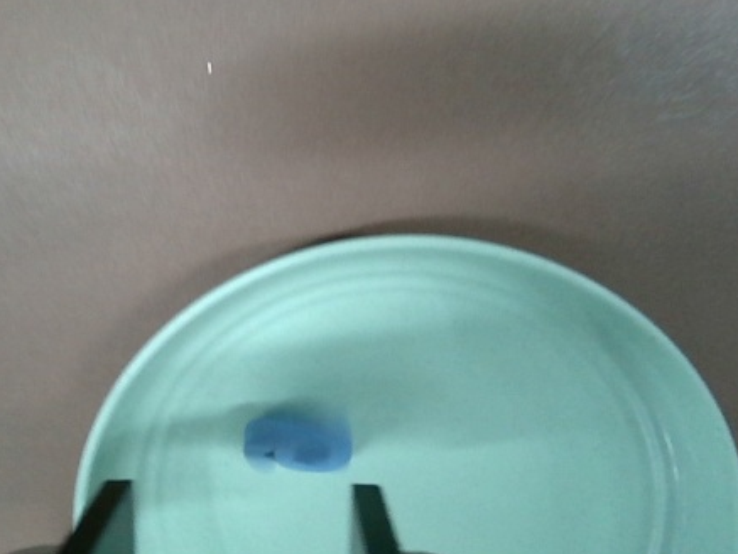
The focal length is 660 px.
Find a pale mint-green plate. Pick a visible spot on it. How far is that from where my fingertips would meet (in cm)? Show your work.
Where the fingertips would meet: at (241, 535), depth ≈ 16.4 cm
Pale mint-green plate: at (537, 433), depth ≈ 20.7 cm
Ahead = object depth - fingertip depth = 20.7 - 16.4 = 4.3 cm
Right of the fingertips ≈ 9.1 cm
Down from the fingertips ≈ -1.6 cm
Total distance = sqrt(ahead^2 + right^2 + down^2) = sqrt(4.3^2 + 9.1^2 + (-1.6)^2) = 10.2 cm
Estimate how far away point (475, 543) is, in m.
0.218
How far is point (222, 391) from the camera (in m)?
0.208
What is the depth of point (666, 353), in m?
0.176
